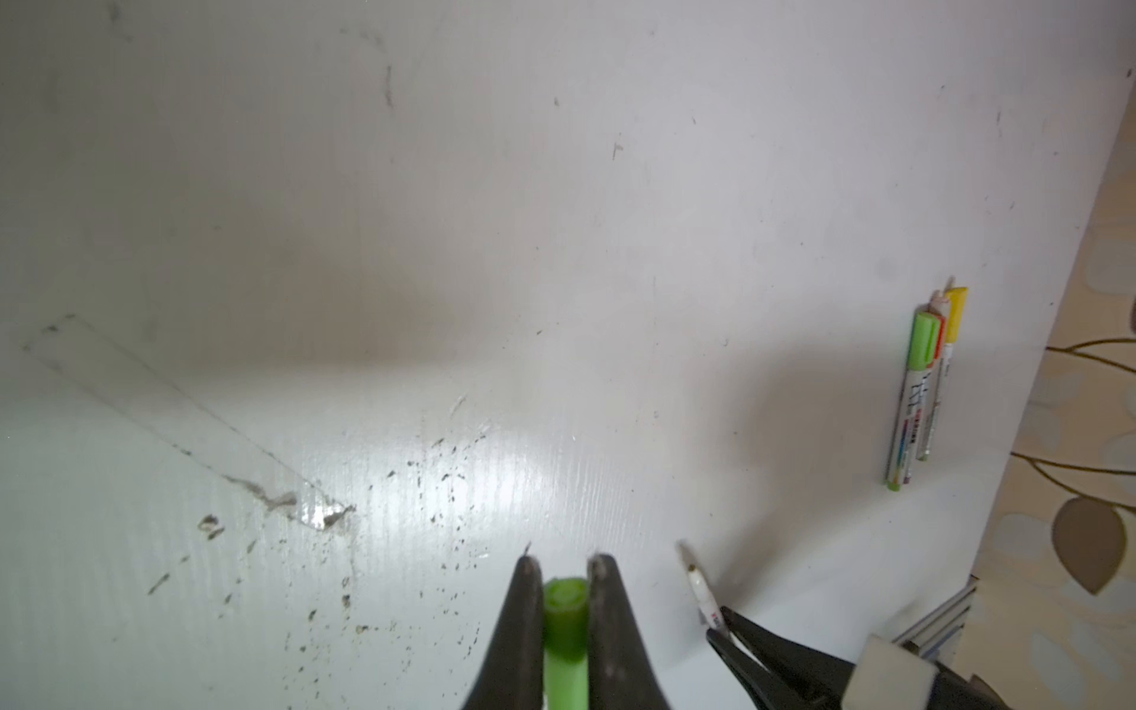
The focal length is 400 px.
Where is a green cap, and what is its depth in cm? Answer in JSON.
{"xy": [925, 331], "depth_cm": 29.3}
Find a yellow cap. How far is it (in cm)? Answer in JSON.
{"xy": [956, 294], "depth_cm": 30.7}
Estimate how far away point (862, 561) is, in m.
0.347
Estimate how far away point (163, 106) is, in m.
0.093
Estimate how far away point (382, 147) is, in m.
0.115
